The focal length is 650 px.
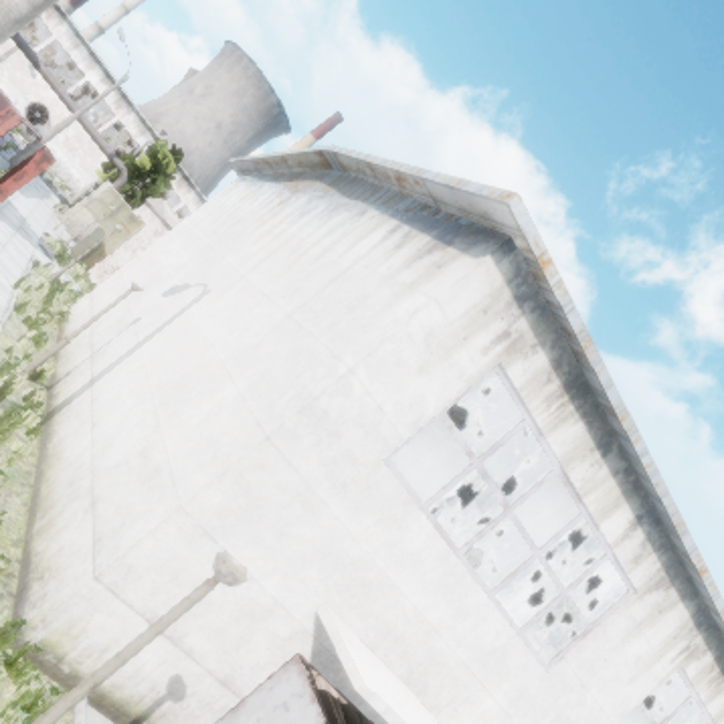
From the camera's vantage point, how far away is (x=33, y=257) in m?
23.6

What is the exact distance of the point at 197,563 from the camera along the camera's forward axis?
321 inches

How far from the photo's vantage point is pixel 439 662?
10364 mm

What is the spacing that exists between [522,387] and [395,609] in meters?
3.75

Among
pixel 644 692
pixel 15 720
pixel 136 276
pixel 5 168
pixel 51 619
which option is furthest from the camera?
pixel 5 168

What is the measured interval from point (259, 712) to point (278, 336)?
5305 mm

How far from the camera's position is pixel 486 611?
34.1ft

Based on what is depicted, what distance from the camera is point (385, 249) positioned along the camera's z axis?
1037cm

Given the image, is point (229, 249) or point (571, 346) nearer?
point (571, 346)

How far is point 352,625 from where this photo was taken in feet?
31.0

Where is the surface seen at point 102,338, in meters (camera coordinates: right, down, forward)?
(-6.69, -0.61, 16.11)

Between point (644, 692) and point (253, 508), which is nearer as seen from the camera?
point (253, 508)

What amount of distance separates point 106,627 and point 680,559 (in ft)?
31.3

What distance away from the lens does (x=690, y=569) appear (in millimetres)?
11744

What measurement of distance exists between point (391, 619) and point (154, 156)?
43.8 metres

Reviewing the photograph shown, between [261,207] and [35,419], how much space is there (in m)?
8.14

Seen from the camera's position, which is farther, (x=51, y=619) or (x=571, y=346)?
(x=571, y=346)

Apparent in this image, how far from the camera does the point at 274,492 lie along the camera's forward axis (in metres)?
8.27

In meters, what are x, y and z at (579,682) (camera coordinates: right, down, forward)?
(3.77, 5.61, 11.83)

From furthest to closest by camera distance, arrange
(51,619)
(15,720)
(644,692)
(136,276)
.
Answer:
1. (136,276)
2. (644,692)
3. (51,619)
4. (15,720)

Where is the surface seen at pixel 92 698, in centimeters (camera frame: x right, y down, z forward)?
(-348, 431, 819)

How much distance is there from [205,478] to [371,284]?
12.3 feet

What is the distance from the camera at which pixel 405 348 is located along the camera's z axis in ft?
27.4
